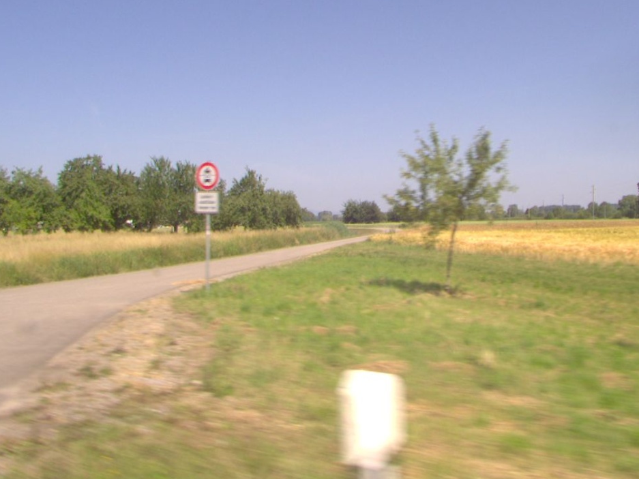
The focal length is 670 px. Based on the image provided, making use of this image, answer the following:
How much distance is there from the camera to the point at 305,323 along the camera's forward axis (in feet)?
36.7

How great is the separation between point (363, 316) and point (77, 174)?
68.8 metres

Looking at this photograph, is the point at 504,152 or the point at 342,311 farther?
the point at 504,152

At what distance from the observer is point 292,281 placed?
61.5 ft

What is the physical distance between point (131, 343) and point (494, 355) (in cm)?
502

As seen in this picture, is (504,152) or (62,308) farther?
(504,152)

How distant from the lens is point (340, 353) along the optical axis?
8.99 m

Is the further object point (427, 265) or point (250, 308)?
point (427, 265)

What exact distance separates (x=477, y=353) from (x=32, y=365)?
5.70 m

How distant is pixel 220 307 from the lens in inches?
500

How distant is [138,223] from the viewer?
79683 millimetres

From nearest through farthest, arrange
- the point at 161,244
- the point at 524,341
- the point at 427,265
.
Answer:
the point at 524,341
the point at 427,265
the point at 161,244

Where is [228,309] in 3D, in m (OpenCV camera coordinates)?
(-1.65, 1.24, 12.48)

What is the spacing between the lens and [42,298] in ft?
53.1

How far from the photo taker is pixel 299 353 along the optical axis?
866 centimetres

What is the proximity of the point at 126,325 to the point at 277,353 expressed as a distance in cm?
329

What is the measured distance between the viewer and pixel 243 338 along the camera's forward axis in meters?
9.69

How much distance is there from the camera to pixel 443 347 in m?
10.3

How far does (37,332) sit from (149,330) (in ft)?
5.36

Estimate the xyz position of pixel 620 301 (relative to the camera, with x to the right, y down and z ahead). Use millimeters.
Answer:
(8274, 1631, 17865)

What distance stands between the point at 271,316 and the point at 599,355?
551 cm

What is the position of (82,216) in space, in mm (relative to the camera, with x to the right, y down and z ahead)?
(-23979, -2262, 69711)

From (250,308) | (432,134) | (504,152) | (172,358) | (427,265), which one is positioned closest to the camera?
(172,358)
